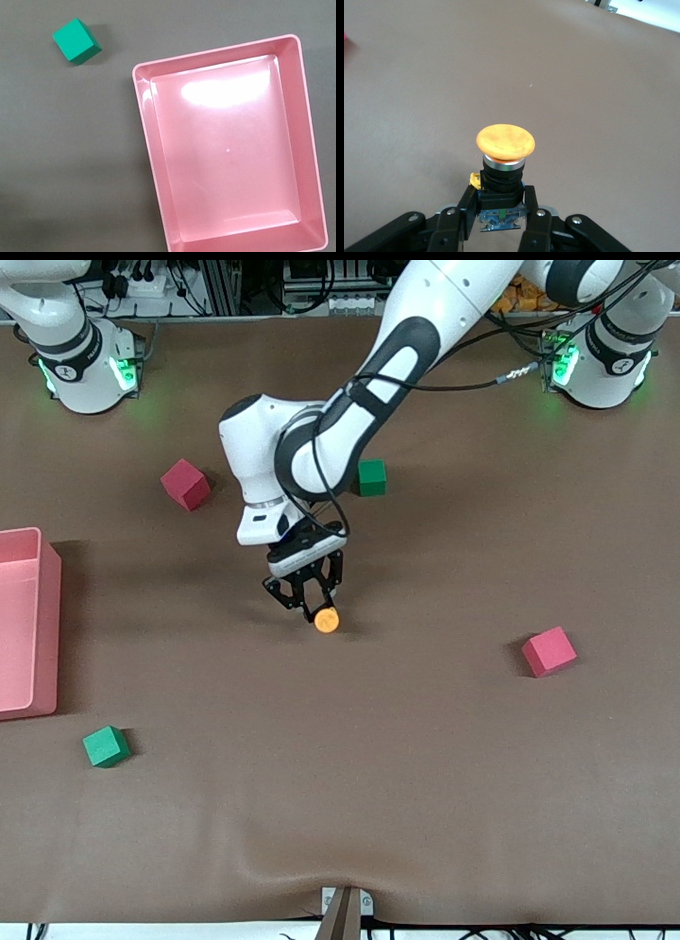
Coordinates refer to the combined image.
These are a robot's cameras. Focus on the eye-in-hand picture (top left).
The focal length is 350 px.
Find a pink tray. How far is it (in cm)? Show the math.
Location: (307, 148)
Edges: (152, 172), (313, 140)
Apparent size = √((313 − 152)² + (172 − 140)²) = 164 px
Physical size ≈ 24.8 cm
Depth = focal length × physical size / apparent size = 350 × 24.8 / 164 = 52.9 cm
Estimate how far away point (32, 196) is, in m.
0.64
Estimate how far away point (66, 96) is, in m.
0.60
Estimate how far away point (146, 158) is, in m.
0.62
